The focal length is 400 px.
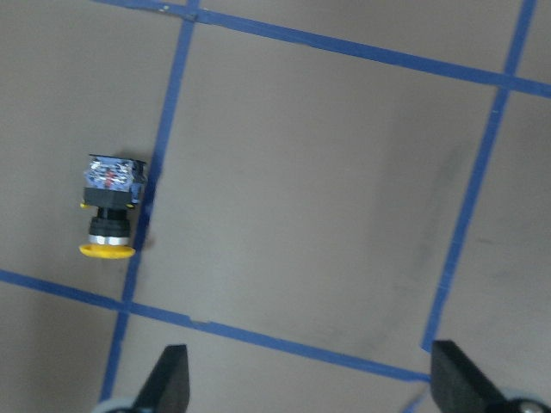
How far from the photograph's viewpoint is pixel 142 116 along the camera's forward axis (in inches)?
12.32

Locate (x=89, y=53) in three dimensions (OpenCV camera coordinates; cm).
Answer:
(-14.5, -12.0, 31.1)

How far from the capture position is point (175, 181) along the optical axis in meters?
0.316

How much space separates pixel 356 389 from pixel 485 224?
6.47 inches

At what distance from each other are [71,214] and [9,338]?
0.397 ft

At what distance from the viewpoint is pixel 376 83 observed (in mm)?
300

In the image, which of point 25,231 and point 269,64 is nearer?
point 269,64

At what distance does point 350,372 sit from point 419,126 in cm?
20.0

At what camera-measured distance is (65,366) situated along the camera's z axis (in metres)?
0.334

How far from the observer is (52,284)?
1.077 feet

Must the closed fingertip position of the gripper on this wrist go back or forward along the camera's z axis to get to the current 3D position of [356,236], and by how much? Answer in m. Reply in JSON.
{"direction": "forward", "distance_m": 0.150}

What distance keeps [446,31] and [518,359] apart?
258mm

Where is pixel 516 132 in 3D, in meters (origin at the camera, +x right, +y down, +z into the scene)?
(0.179, -0.057, 0.297)

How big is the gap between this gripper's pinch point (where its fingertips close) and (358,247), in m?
0.162

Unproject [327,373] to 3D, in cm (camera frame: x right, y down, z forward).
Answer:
(4.1, 13.4, 32.1)

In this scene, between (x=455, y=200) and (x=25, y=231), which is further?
(x=25, y=231)

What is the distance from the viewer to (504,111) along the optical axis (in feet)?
0.972

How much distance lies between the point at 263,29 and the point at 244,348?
0.821 ft

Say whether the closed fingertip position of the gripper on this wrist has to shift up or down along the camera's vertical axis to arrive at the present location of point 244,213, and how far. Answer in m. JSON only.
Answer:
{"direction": "up", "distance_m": 0.053}

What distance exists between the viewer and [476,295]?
309 millimetres

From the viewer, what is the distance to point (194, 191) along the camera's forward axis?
0.315 metres

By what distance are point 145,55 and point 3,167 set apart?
0.148 m

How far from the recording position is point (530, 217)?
11.88 inches

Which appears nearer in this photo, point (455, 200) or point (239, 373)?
point (455, 200)

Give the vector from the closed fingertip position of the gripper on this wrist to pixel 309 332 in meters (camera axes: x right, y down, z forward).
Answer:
(0.014, 0.042, 0.159)
